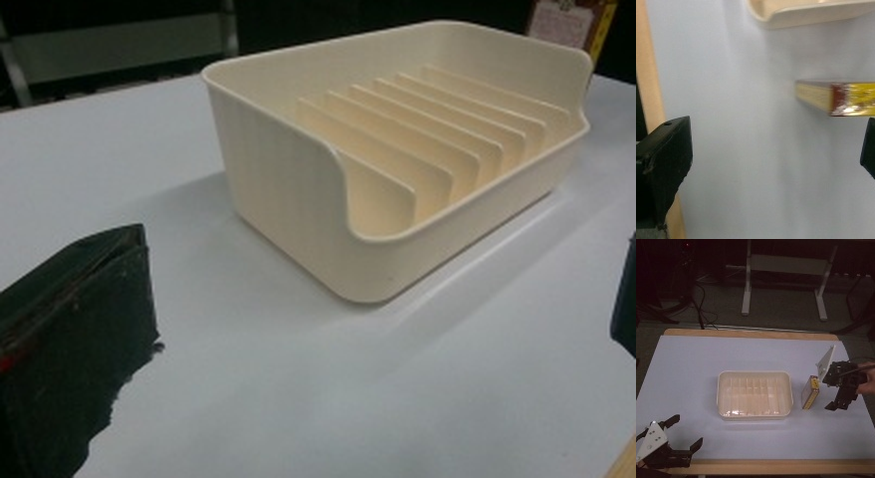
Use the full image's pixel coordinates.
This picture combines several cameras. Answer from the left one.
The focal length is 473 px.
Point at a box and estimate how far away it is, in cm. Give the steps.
Location: (576, 15)
Endpoints: (533, 4), (609, 30)
Apparent size = sqrt((609 - 533)^2 + (30 - 4)^2) = 80 px
Physical size: about 6.4 cm
Distance = focal length * physical size / apparent size = 473 * 6.4 / 80 = 37.8 cm
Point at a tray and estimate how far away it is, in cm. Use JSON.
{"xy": [400, 151], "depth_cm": 25.6}
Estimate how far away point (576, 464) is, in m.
0.183
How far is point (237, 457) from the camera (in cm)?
18.0
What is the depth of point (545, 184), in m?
0.315
